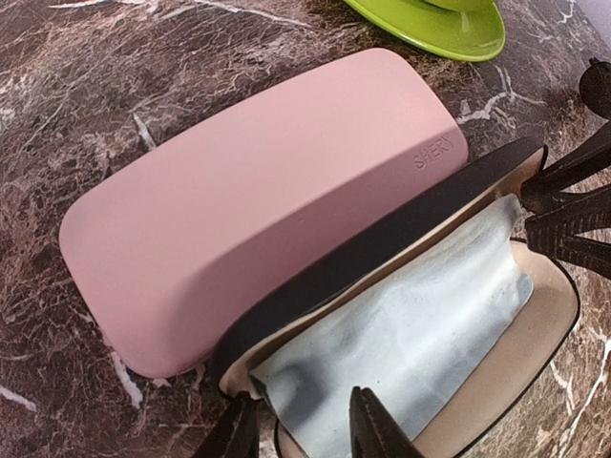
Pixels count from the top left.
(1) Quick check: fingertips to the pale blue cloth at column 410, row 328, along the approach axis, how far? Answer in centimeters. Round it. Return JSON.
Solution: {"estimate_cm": 3}
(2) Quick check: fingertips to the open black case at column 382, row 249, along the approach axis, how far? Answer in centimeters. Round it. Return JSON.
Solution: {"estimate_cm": 1}
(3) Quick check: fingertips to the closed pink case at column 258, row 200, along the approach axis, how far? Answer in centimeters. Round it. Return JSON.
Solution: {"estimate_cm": 4}
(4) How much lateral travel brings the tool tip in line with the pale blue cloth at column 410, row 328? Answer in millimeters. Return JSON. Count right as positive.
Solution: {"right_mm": 43}
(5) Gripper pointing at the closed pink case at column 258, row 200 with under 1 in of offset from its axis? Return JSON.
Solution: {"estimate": false}
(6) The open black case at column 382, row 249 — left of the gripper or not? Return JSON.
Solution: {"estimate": false}
